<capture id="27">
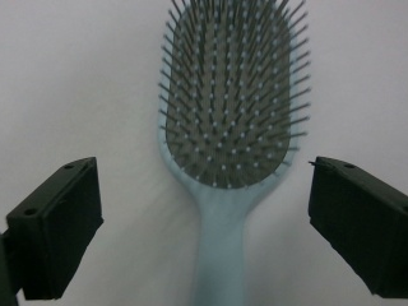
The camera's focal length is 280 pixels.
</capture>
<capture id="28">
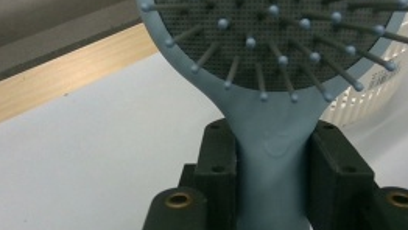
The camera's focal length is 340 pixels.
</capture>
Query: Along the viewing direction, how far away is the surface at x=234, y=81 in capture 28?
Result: 8 centimetres
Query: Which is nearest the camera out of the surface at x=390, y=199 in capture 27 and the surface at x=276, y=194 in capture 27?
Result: The surface at x=390, y=199 in capture 27
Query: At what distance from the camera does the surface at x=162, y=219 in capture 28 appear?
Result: 7 centimetres
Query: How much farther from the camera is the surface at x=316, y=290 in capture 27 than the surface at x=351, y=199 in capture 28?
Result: 7 centimetres
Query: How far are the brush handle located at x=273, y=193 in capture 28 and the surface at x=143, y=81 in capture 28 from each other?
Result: 28 centimetres
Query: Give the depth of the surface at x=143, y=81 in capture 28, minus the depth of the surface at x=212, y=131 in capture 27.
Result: 22 centimetres
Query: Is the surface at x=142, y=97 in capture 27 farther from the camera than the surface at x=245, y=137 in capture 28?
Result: Yep
